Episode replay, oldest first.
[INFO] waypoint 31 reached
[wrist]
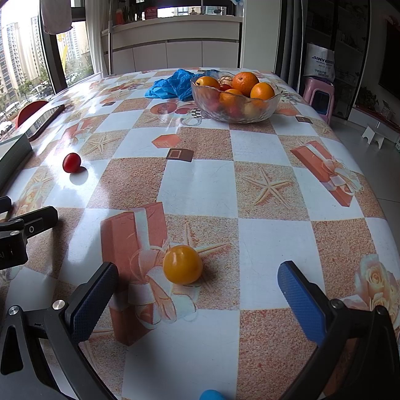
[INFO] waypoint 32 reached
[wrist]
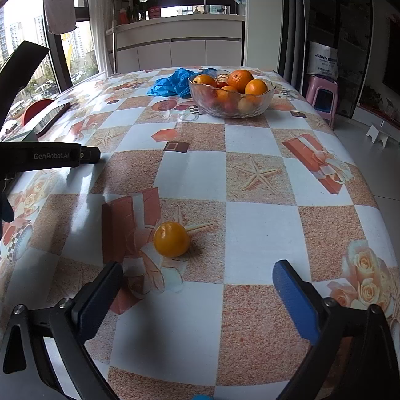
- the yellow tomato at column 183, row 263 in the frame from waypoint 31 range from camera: 98 mm
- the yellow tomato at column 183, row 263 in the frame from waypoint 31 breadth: 23 mm
